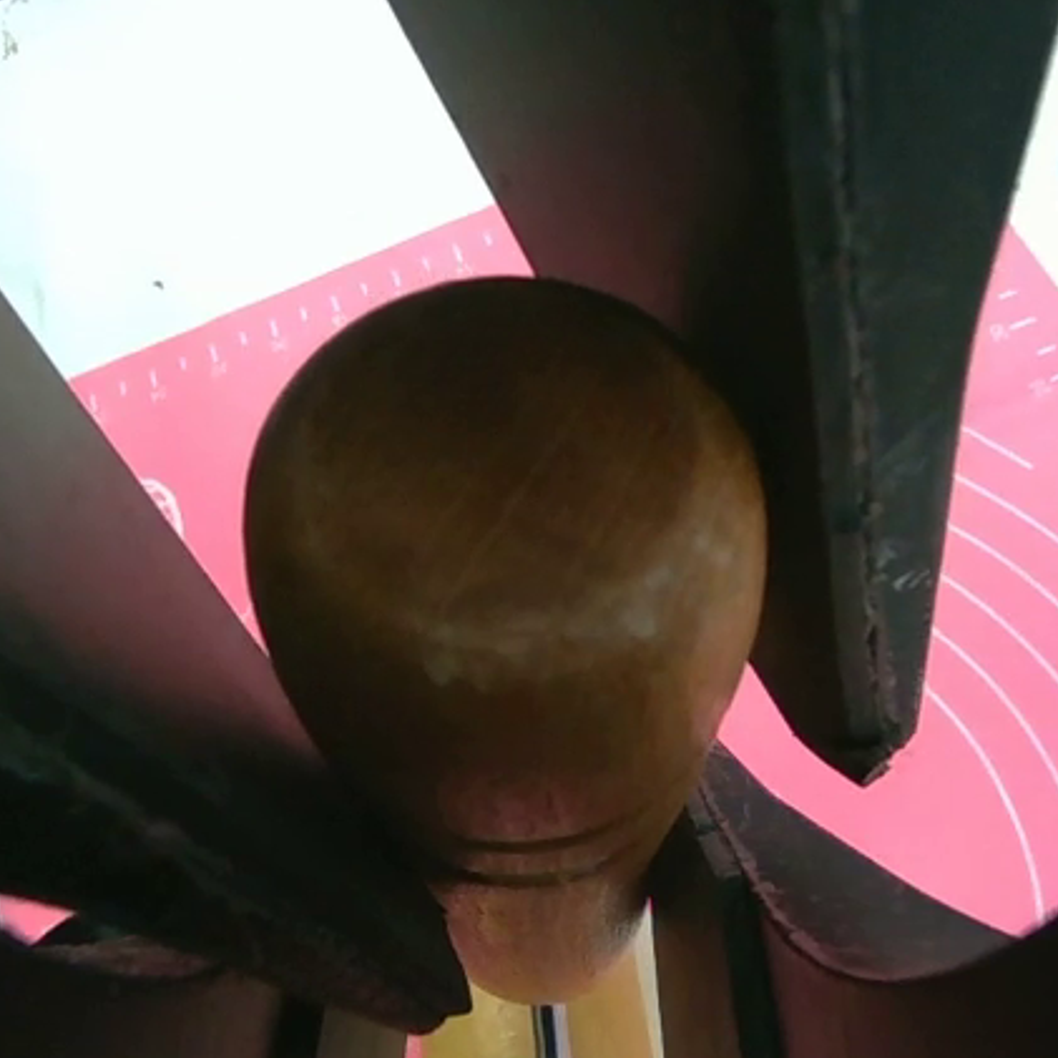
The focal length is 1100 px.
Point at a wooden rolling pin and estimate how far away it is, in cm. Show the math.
Position in the image: (503, 516)
Endpoints: (325, 751), (755, 469)
Apparent size = √((755 − 325)² + (751 − 469)²) = 514 px
Physical size ≈ 2.7 cm
Depth = focal length × physical size / apparent size = 1100 × 2.7 / 514 = 5.8 cm
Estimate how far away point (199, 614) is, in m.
0.066
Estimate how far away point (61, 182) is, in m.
0.367
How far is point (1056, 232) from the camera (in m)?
0.287
